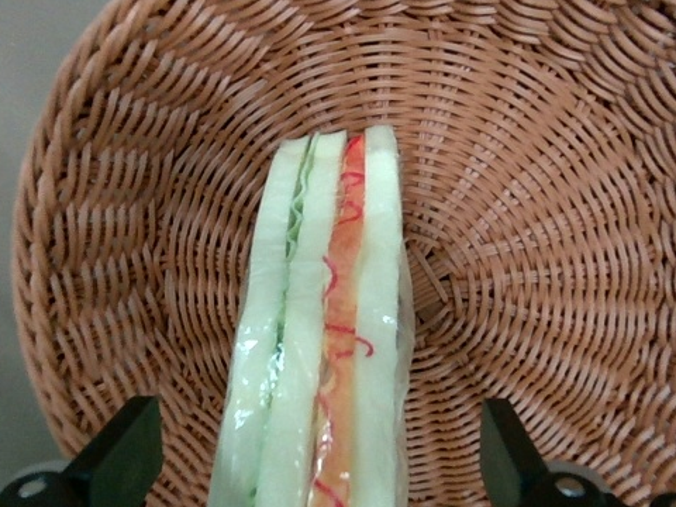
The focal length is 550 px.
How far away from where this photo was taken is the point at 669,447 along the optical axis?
0.705ft

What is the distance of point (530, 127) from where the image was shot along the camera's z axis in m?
0.21

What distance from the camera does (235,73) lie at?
219 mm

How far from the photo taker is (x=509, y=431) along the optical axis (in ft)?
0.41

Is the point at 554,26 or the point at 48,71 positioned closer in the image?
the point at 554,26

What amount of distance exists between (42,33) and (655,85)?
0.26 metres

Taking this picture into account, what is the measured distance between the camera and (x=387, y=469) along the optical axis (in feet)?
0.48

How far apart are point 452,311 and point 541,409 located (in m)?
0.06

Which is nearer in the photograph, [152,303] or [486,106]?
[486,106]

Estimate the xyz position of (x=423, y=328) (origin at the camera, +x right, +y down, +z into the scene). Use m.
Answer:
(0.037, 0.032, 0.236)

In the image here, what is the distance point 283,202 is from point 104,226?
0.08 metres

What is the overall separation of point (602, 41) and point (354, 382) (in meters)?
0.15

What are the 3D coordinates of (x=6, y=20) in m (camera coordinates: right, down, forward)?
(-0.148, -0.105, 0.247)

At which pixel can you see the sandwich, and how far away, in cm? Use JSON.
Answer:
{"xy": [324, 351], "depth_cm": 16.1}

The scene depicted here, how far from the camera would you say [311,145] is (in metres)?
0.20

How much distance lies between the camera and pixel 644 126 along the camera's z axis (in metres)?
0.20

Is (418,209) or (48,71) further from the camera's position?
(48,71)

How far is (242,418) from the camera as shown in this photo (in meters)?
0.16
